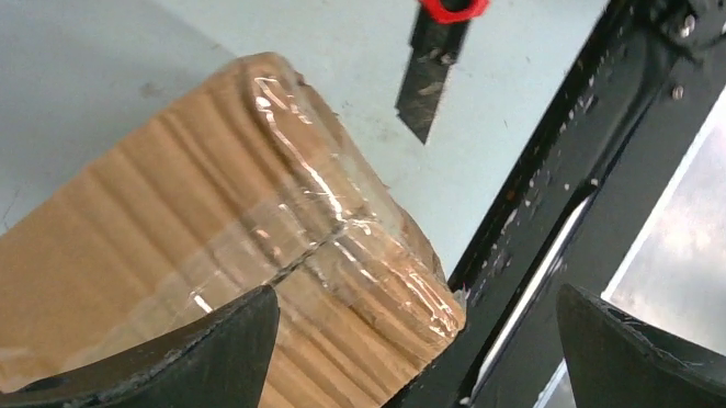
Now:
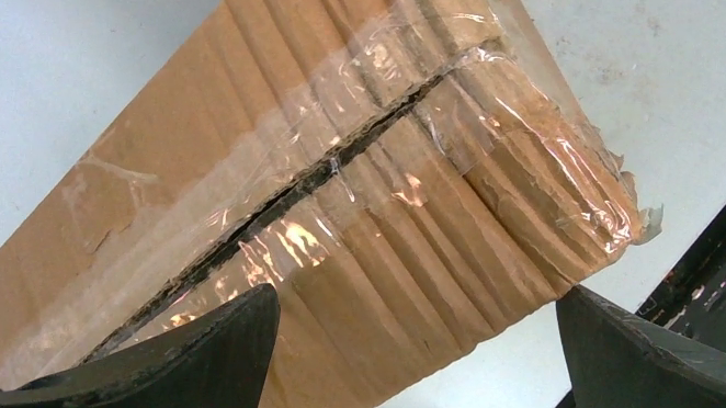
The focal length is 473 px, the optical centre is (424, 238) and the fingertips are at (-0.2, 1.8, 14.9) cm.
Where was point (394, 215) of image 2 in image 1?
[296, 342]
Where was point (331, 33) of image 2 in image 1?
[223, 207]
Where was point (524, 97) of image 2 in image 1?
[386, 248]
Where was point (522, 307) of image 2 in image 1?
[397, 385]
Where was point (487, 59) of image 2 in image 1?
[360, 226]
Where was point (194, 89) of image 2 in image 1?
[65, 258]
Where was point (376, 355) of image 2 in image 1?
out of view
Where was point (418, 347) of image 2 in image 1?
out of view
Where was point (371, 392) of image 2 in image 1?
out of view
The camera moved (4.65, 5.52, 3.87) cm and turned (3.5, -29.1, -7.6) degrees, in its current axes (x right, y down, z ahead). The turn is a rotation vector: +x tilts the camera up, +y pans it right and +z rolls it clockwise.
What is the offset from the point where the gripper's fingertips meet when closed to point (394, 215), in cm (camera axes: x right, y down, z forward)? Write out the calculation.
In image 1: (296, 342)
Lens distortion: small
Corrected for the turn = (296, 342) rotated by (-3.5, 29.1, 7.6) degrees = (526, 370)
Disparity in y = 370 - 215 = 155 px
Pixels from centre = 370 - 238 = 132 px
Depth = (focal length * move down - pixels from centre * move ahead) / disparity = (473 * 5.52 - 132 * 3.87) / 155 = (2610.96 - 510.84) / 155 = 2100.12 / 155 = 13.5 cm
Right of the camera = (x - centre x) * depth / focal length = (394 - 424) * 13.5 / 473 = -0.9 cm
Down from the camera = (y - centre y) * depth / focal length = (215 - 238) * 13.5 / 473 = -0.7 cm
Offset = (right, down, depth) - fingertips = (-0.9, -0.7, 13.5) - (-0.2, 1.8, 14.9) = (-0.7, -2.5, -1.4) cm
Between the fingers? no
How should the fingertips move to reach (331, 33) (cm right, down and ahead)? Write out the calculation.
In image 1: (223, 207)
Lens distortion: small
Corrected for the turn = (223, 207) rotated by (-3.5, 29.1, 7.6) degrees = (477, 229)
Disparity in y = 229 - 33 = 196 px
Pixels from centre = 229 - 238 = -9 px
Depth = (focal length * move down - pixels from centre * move ahead) / disparity = (473 * 5.52 - (-9) * 3.87) / 196 = (2610.96 - (-34.83)) / 196 = 2645.79 / 196 = 13.5 cm
Right of the camera = (x - centre x) * depth / focal length = (331 - 424) * 13.5 / 473 = -2.7 cm
Down from the camera = (y - centre y) * depth / focal length = (33 - 238) * 13.5 / 473 = -5.9 cm
Offset = (right, down, depth) - fingertips = (-2.7, -5.9, 13.5) - (-0.2, 1.8, 14.9) = (-2.5, -7.7, -1.4) cm
Between the fingers? no
